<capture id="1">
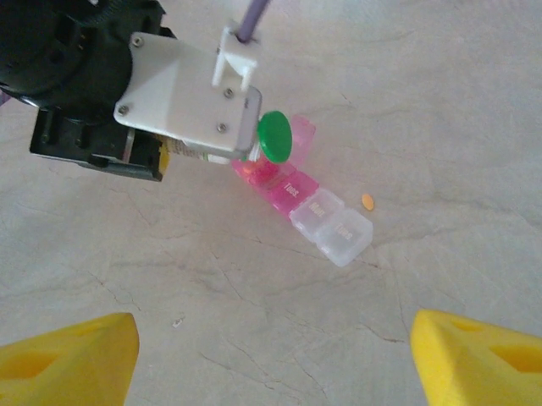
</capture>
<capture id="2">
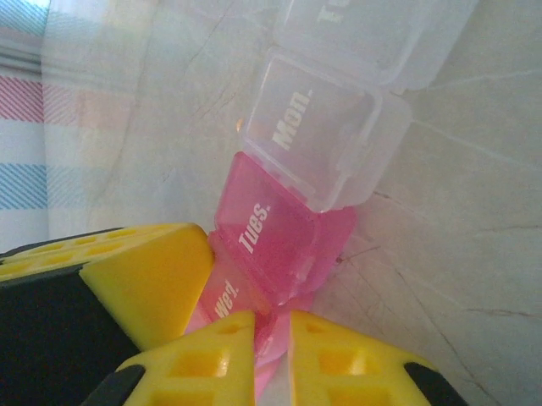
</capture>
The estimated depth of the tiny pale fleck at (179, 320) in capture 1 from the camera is 26.2 cm.
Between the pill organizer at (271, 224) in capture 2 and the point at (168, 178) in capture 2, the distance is 11.2 cm.
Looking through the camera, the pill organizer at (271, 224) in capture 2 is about 9.5 cm away.
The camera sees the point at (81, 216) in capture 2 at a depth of 37.2 cm.
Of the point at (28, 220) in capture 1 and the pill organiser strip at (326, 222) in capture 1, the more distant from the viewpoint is the point at (28, 220) in capture 1.
